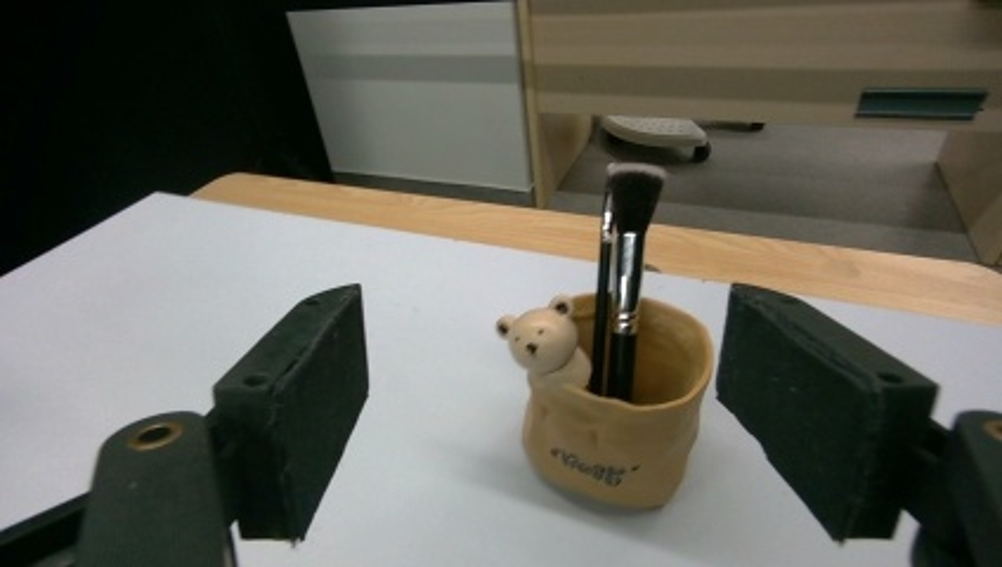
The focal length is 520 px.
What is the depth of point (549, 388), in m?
0.21
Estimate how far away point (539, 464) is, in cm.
24.6
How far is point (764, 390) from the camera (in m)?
0.09
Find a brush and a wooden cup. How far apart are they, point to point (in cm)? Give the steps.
Brush: pixel (634, 178), depth: about 21.9 cm
Wooden cup: pixel (606, 445), depth: about 20.9 cm
Gap in the image plane: about 11.2 cm
Depth gap = 21.9 - 20.9 = 1.0 cm
Straight-line distance = sqrt(gap in the image plane^2 + depth gap^2) = sqrt(11.2^2 + 1.0^2) = 11.2 cm
